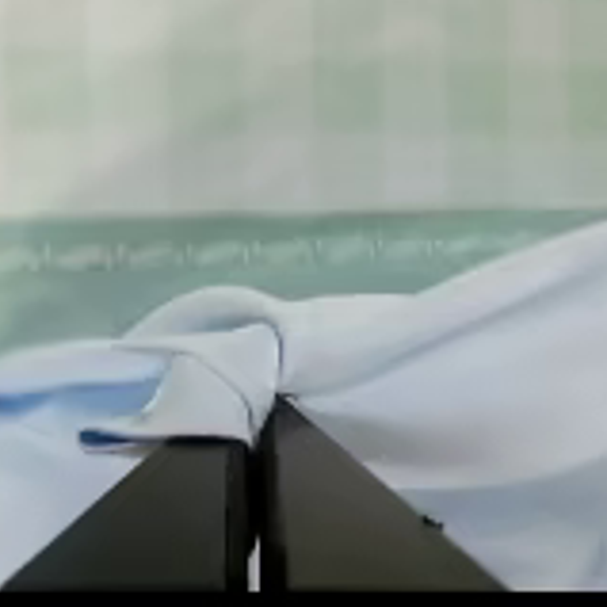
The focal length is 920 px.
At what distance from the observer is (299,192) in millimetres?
473

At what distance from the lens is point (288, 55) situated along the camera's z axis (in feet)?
1.549

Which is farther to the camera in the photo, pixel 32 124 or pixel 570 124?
pixel 570 124

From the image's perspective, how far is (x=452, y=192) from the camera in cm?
50.6

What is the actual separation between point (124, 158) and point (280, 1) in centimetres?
11.8

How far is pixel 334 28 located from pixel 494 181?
123 millimetres

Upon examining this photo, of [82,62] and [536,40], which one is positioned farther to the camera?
[536,40]

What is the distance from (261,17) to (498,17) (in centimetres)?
14.0

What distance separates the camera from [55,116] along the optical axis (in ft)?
1.408

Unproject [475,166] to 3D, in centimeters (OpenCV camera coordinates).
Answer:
(9.5, -7.6, 51.1)

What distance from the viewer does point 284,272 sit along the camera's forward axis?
469mm

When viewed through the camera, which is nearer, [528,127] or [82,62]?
[82,62]

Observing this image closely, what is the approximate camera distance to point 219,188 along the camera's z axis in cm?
45.8

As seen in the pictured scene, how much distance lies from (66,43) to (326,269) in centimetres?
17.0

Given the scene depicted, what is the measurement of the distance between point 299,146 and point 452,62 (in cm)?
10.4

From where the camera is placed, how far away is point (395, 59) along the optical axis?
0.494m

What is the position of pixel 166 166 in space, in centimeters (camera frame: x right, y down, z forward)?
(-6.8, -6.8, 44.8)

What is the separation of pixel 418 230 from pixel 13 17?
0.762 feet

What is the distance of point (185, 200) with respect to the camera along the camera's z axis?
1.481 feet

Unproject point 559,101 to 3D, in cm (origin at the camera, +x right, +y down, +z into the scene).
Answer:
(14.7, -11.6, 53.1)

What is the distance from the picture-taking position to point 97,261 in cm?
43.4
